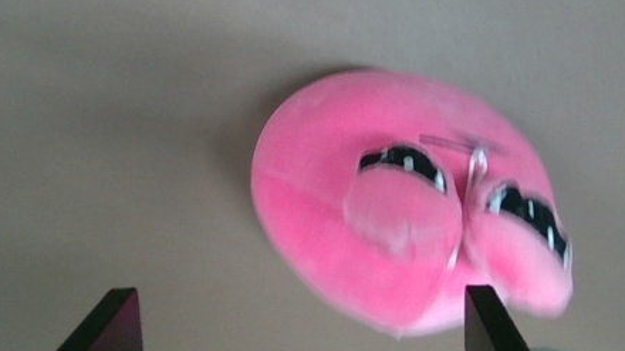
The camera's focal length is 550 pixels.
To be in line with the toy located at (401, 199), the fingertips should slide 3.5 centimeters right.
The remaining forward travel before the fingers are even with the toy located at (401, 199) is 5.3 centimeters.
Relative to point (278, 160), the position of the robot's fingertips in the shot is lower.
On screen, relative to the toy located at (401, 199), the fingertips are lower.
